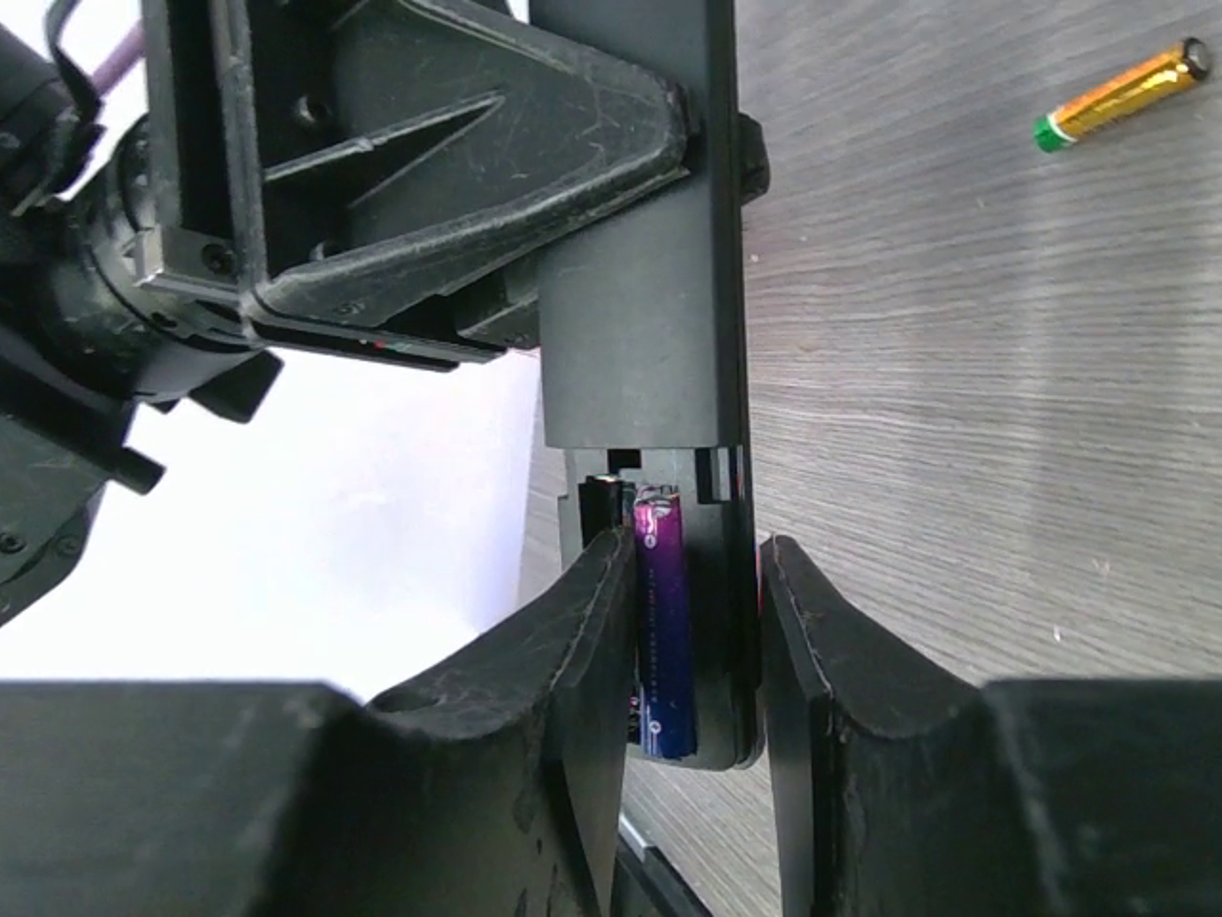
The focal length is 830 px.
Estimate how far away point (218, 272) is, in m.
0.148
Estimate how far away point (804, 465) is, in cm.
32.1
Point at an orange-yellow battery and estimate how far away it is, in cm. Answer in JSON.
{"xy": [1173, 71], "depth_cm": 18.8}
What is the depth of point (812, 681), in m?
0.083
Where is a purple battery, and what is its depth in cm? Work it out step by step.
Position in the image: (667, 736)
Edge pixels: (661, 489), (668, 756)
Apparent span = sqrt((668 - 661)**2 + (756 - 489)**2) = 267 px
True span ~ 4.2 cm
Distance from the camera = focal length * true span / apparent span = 830 * 4.2 / 267 = 13.1 cm
